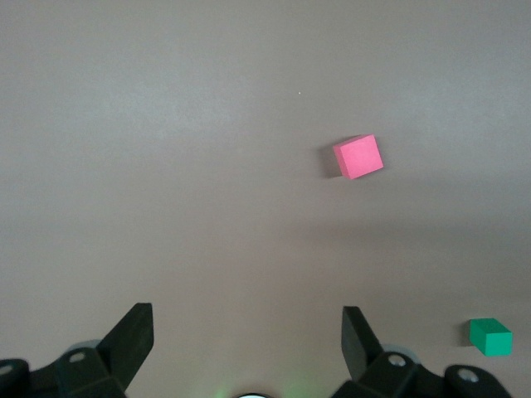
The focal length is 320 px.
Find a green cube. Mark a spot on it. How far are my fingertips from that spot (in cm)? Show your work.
Where the fingertips would meet: at (247, 324), depth ≈ 16.4 cm
Green cube: at (490, 337), depth ≈ 61.3 cm
Forward = object depth - fingertip depth = 61.3 - 16.4 = 44.9 cm
Right of the fingertips ≈ 43.9 cm
Down from the fingertips ≈ 19.7 cm
Straight-line distance = sqrt(forward^2 + right^2 + down^2) = sqrt(44.9^2 + 43.9^2 + 19.7^2) = 65.8 cm
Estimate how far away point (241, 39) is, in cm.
56.0
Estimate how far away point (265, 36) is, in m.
0.558
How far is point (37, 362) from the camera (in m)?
0.689
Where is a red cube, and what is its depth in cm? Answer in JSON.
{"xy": [359, 157], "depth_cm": 53.7}
